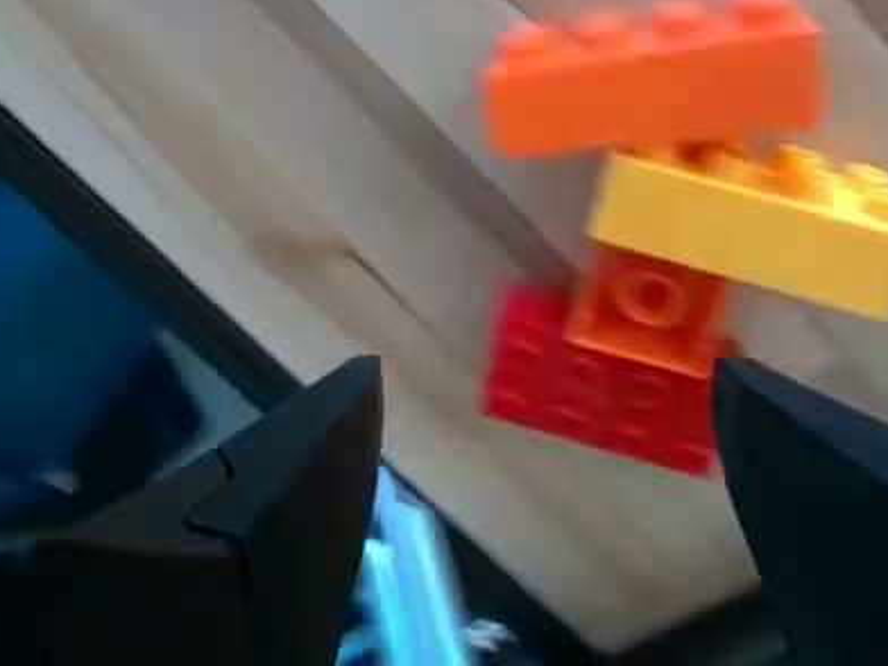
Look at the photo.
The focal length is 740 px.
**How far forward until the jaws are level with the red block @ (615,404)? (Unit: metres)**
About 0.062 m.

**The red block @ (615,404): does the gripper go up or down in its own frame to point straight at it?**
Down.

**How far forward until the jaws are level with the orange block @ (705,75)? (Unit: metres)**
About 0.043 m.

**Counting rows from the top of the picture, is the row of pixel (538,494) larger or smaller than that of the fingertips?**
Larger.

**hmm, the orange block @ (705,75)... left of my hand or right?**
Right.

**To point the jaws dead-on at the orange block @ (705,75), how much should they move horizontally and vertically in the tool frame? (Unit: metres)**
Right by 0.030 m / up by 0.040 m.

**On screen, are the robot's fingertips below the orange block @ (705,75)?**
Yes.

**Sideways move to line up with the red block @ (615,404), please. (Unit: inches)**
Right by 0.8 in.

